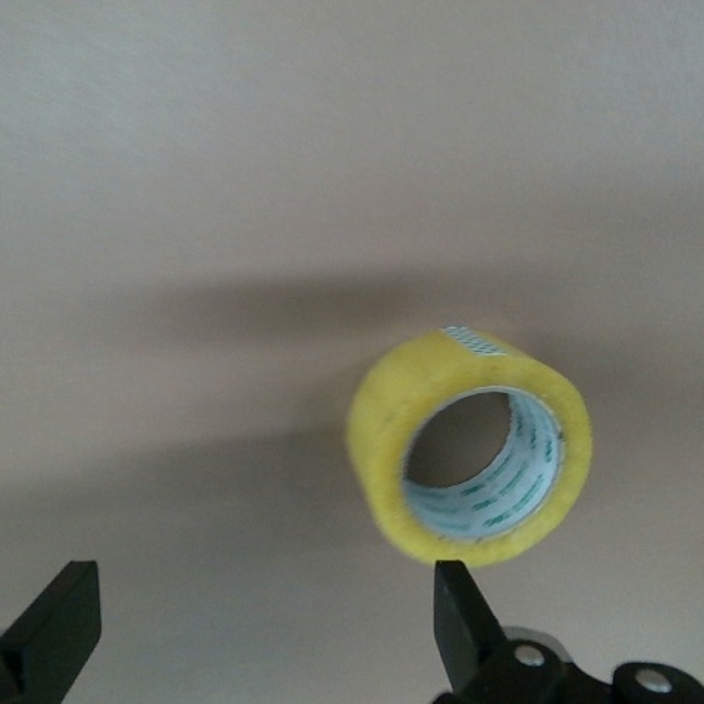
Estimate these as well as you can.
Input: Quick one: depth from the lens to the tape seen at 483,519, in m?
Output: 0.281 meters.
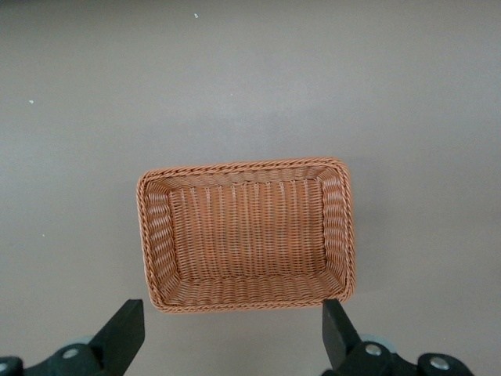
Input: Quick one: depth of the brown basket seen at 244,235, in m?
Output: 0.546 meters.
